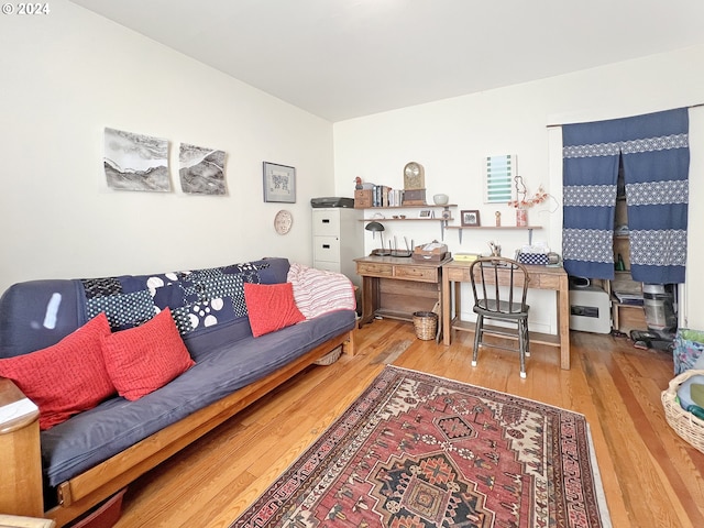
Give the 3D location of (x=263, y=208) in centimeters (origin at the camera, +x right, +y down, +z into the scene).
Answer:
(-87, -55, 317)

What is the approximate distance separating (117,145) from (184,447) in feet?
6.09

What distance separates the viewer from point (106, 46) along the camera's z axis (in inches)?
79.1

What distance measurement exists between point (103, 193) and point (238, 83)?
1548 mm

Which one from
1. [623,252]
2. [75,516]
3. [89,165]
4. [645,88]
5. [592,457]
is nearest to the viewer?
[75,516]

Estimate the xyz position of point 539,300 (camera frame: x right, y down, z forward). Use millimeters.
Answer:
(1892, 372, 3242)

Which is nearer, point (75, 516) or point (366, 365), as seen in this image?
point (75, 516)

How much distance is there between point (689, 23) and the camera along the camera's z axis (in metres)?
2.17

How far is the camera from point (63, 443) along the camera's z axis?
1157 mm

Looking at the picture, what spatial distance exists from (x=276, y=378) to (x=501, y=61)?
3003mm

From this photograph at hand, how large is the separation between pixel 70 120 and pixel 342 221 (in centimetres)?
235

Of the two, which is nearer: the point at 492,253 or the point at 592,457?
the point at 592,457

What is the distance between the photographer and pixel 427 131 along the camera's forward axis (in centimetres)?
357

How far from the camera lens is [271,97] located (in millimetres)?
3219

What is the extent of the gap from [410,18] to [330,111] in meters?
1.82

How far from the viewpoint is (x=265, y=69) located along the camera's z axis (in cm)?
271

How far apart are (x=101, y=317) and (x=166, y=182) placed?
1086mm

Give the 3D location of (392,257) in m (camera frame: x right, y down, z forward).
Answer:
(0.45, -0.07, 3.60)

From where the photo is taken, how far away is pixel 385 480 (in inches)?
59.2

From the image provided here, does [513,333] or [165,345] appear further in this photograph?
[513,333]

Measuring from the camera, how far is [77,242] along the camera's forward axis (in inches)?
75.8

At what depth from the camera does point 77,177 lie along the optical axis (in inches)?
75.2

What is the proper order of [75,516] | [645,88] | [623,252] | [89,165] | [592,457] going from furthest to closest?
[623,252]
[645,88]
[89,165]
[592,457]
[75,516]
